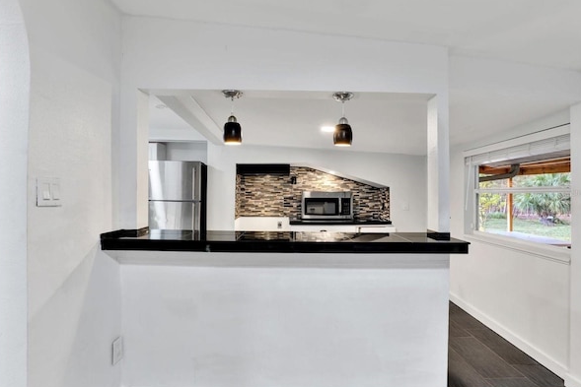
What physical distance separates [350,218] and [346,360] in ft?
11.0

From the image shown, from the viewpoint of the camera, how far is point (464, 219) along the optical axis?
383 cm

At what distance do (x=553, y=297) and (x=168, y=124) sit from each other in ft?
14.9

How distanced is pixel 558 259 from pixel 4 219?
3.48 meters

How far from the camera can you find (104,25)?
172cm

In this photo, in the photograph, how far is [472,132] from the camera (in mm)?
3200

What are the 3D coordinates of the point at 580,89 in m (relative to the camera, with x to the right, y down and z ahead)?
(1.99, -0.72, 2.16)

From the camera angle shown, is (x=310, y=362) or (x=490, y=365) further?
(x=490, y=365)

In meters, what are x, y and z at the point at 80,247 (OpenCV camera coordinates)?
(-1.04, 0.27, 1.58)

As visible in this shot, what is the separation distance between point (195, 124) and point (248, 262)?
182 cm

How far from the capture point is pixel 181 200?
14.1ft

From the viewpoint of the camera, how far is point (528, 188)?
2997mm

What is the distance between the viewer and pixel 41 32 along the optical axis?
131 cm

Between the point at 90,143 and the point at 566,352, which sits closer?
the point at 90,143

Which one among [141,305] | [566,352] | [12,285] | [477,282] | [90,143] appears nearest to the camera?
[12,285]

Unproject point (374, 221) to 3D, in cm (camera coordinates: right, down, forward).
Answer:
(131, 43, 494)

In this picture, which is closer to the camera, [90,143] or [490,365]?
[90,143]

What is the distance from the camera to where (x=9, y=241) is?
4.05 feet

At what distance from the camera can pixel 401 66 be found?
1901mm

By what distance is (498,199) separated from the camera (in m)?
3.45

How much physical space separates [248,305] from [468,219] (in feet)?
10.2

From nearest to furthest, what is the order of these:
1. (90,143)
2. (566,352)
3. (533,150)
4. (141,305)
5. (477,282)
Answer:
(90,143)
(141,305)
(566,352)
(533,150)
(477,282)

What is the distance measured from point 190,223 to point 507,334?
381cm
